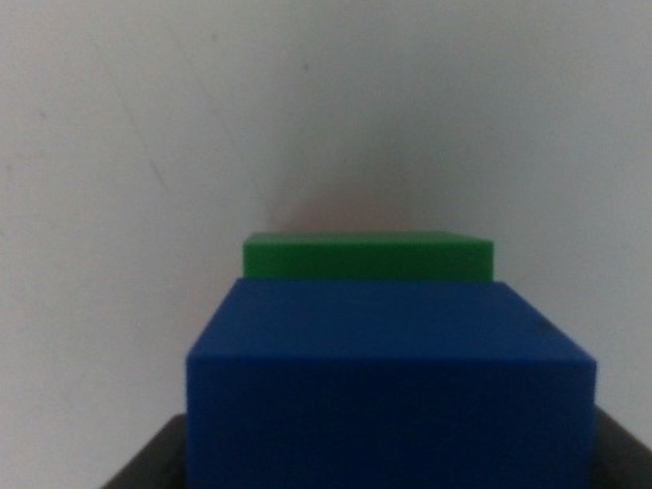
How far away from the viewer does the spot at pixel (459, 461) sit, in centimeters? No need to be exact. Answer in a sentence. The camera is 11 cm from the spot at pixel (459, 461).
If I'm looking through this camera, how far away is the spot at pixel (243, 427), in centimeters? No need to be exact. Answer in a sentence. That's 11 cm.
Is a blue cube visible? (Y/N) Y
